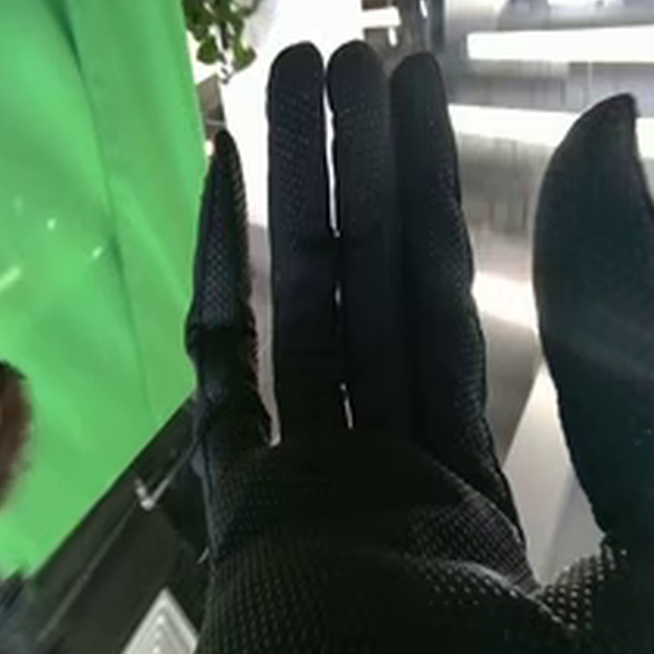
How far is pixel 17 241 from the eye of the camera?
3.610 feet

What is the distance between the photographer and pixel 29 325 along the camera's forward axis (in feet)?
3.783

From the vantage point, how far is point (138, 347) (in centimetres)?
141.0

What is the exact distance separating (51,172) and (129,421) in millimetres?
584

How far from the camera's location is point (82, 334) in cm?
126.7

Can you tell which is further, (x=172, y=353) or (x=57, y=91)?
(x=172, y=353)

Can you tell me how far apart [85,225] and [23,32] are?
1.127 feet

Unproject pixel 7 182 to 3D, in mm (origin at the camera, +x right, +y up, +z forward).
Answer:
(-953, 243, 1061)

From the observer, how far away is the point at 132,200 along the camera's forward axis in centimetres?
130.1

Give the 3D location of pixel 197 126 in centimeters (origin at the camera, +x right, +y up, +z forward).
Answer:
(-51.6, 45.2, 141.2)

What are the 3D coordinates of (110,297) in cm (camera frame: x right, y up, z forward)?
(-80.0, 6.2, 130.8)

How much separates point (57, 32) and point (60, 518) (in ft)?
3.074

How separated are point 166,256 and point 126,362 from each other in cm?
27.9

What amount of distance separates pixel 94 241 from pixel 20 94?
30.6cm

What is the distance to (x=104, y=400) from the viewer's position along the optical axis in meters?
1.351

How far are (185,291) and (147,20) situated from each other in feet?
1.924

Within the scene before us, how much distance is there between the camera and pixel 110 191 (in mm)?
1247

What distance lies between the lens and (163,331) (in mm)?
1469

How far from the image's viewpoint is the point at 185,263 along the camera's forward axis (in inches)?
58.35
